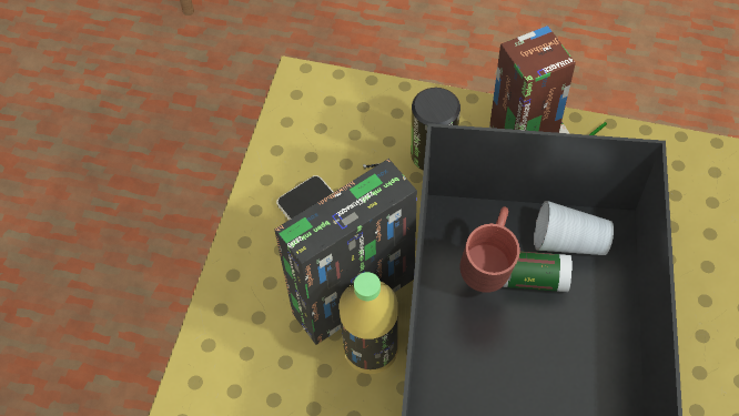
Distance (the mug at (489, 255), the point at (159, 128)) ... 4 feet.
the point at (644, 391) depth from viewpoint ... 4 feet.
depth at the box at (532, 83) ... 4 feet.
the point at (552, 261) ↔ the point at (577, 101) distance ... 4 feet.
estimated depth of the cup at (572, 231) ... 4 feet.
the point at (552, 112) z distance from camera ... 4 feet.
